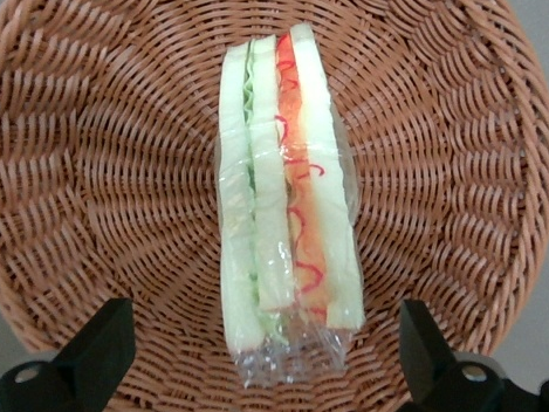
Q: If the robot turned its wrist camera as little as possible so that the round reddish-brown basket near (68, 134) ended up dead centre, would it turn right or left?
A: Left
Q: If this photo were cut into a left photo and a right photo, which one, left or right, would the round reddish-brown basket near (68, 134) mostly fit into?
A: Left
